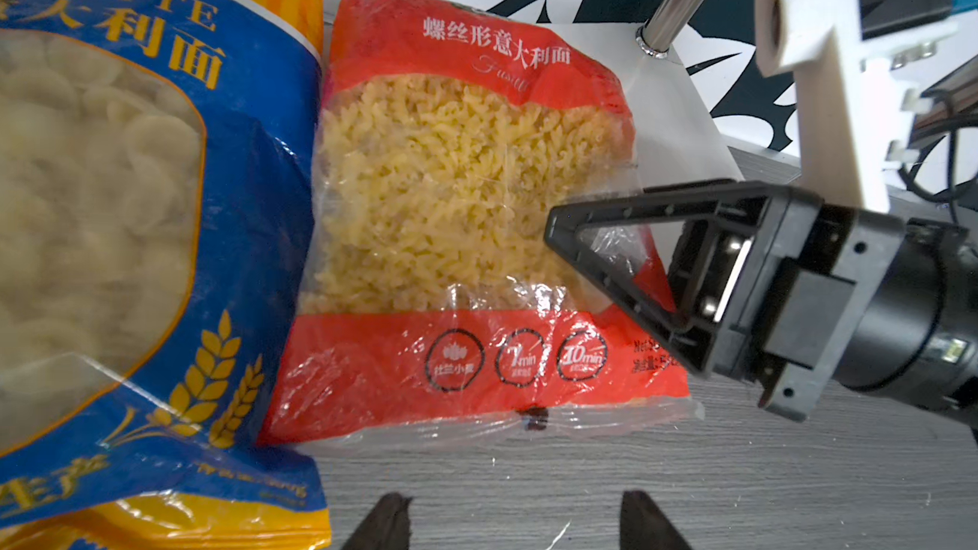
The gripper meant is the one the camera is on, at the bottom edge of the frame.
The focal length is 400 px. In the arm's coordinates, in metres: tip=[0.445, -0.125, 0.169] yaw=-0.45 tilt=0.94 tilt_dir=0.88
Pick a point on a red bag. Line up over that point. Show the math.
Red bag: pixel (474, 122)
Where the gripper would land: (423, 499)
Error right in the picture ≈ -0.006 m (as if seen from straight overhead; perspective puts the point's pixel right of the landing spot)
Error up in the picture ≈ 0.144 m
Picture right, in the arm's axes = (cos(yaw), sin(yaw)) = (cos(-0.45), sin(-0.45)) = (0.900, -0.435)
Picture up, in the arm's axes = (-sin(yaw), cos(yaw)) = (0.435, 0.900)
Move = error right * picture right + error up * picture up = -0.006 * (0.900, -0.435) + 0.144 * (0.435, 0.900) = (0.057, 0.132) m
New position = tip + move = (0.445, -0.125) + (0.057, 0.132) = (0.502, 0.007) m
Distance to move = sqrt(0.057^2 + 0.132^2) = 0.144 m
Lined up before the move (within 0.02 m)? 0.144 >= 0.02, so no
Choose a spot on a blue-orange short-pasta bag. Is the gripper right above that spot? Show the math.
Blue-orange short-pasta bag: pixel (123, 70)
Where the gripper would land: (423, 499)
Error right in the picture ≈ -0.128 m
Error up in the picture ≈ 0.127 m
Picture right, in the arm's axes = (cos(yaw), sin(yaw)) = (cos(-0.45), sin(-0.45)) = (0.900, -0.435)
Picture up, in the arm's axes = (-sin(yaw), cos(yaw)) = (0.435, 0.900)
Move = error right * picture right + error up * picture up = -0.128 * (0.900, -0.435) + 0.127 * (0.435, 0.900) = (-0.060, 0.170) m
New position = tip + move = (0.445, -0.125) + (-0.060, 0.170) = (0.385, 0.045) m
Distance to move = sqrt((-0.060)^2 + 0.170^2) = 0.180 m
Lined up (within 0.02 m)? 0.180 >= 0.02, so no
